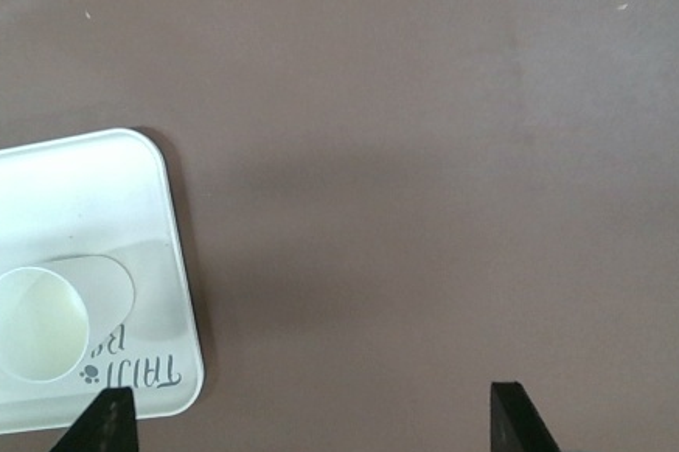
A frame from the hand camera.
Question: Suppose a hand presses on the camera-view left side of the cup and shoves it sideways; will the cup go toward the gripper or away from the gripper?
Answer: toward the gripper

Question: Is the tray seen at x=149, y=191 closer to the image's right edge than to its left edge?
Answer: no

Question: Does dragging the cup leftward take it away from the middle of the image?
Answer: yes

